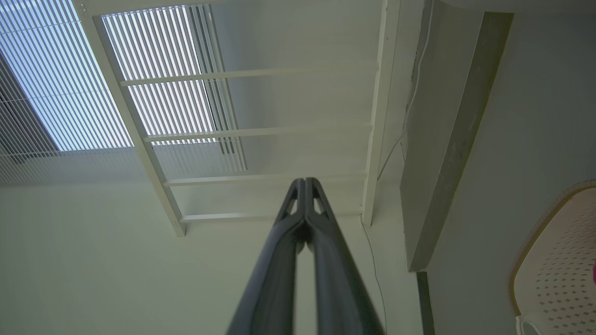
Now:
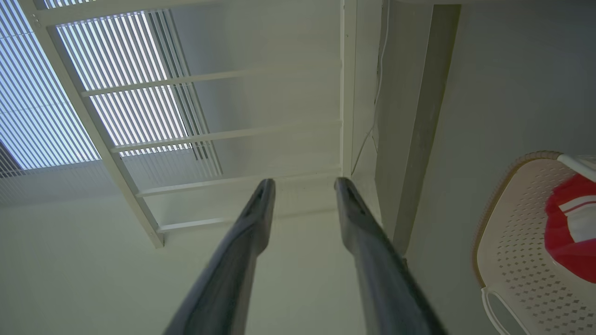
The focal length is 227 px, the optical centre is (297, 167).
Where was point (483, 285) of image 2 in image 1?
[518, 313]
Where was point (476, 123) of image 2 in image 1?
[522, 139]
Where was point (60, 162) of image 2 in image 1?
[95, 146]
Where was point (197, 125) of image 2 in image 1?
[226, 120]
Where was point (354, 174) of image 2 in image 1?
[379, 181]
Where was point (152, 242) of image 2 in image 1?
[175, 230]
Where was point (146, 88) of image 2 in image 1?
[181, 81]
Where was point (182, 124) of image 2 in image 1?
[212, 118]
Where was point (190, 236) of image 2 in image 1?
[211, 228]
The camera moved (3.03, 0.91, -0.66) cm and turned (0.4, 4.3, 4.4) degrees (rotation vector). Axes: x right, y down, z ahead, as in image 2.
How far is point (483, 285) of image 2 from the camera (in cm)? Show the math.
Match in image 1: (518, 313)
Lens distortion: too large to triangulate
Depth by eye ≈ 39.4 cm
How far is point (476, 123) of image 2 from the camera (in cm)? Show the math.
Match in image 1: (522, 139)
Lens distortion: too large to triangulate
Depth by eye ≈ 53.1 cm
